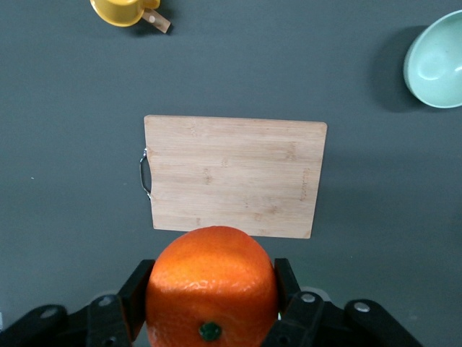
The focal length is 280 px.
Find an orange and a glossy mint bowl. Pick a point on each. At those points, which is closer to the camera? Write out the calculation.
Orange: at (212, 290), depth ~ 12.0 cm
Glossy mint bowl: at (434, 57), depth ~ 45.1 cm
Compare the depths: 12.0 < 45.1
Closer to the camera: orange
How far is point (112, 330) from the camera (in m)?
0.090
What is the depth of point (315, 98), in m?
0.491
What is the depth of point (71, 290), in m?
0.683
